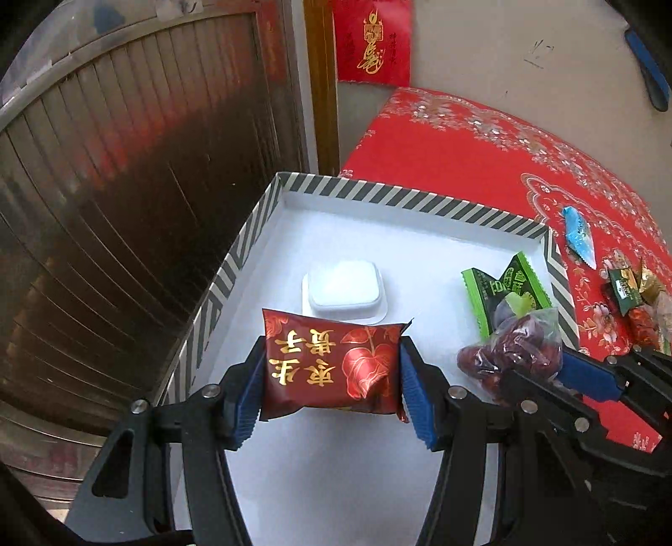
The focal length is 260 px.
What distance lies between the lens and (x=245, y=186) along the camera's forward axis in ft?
1.393

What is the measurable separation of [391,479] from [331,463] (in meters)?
0.033

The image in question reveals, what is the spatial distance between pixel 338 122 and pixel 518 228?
59.5 cm

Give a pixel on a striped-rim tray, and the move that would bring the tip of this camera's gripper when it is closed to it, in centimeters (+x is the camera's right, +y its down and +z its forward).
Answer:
[248,235], offset (-5.3, -6.1, 2.5)

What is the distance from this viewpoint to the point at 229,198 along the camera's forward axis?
393mm

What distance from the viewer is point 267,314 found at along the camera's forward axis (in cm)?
11.3

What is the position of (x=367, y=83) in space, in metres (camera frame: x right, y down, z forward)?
(0.081, -0.458, 0.479)

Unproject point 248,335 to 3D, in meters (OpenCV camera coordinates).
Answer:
(-0.052, 0.035, 0.150)

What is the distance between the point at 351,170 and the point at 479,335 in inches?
7.46

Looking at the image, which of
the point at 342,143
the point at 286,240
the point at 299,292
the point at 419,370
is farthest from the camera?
the point at 342,143

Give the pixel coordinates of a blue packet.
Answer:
(579, 235)

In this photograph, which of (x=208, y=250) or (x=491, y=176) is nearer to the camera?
(x=491, y=176)

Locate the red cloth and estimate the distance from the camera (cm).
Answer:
(453, 143), 28.4 cm

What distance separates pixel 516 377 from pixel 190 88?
1.361 ft

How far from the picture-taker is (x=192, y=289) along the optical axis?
0.367 metres

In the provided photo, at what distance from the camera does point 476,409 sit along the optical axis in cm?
6.4

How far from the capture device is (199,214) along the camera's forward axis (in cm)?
34.0

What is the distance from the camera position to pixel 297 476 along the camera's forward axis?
0.343 feet

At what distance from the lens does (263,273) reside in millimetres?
172

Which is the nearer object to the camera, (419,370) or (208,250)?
(419,370)

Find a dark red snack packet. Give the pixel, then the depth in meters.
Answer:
(332, 368), 0.098 meters

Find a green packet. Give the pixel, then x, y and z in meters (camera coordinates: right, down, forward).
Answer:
(504, 290), at (0.103, 0.008, 0.131)

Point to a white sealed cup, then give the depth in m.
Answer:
(343, 290), 0.146 m
